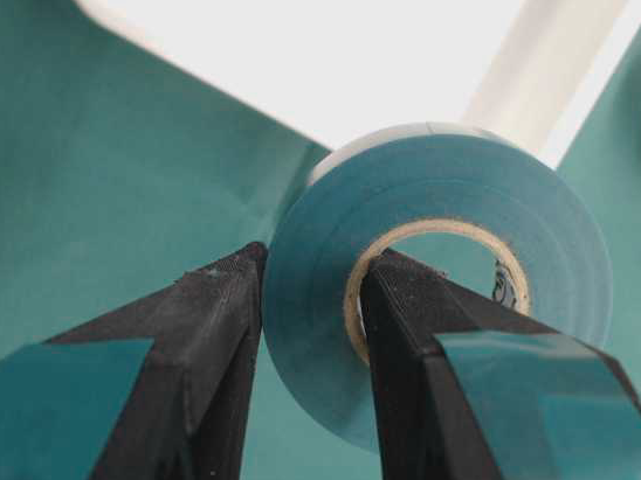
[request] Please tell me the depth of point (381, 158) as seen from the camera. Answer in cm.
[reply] 13.6
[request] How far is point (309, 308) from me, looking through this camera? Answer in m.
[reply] 0.148
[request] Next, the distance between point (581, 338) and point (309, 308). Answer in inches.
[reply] 2.1
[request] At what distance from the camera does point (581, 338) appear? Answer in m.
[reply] 0.143
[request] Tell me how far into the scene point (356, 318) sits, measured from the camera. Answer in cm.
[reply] 14.7
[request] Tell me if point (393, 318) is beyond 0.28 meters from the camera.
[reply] No.
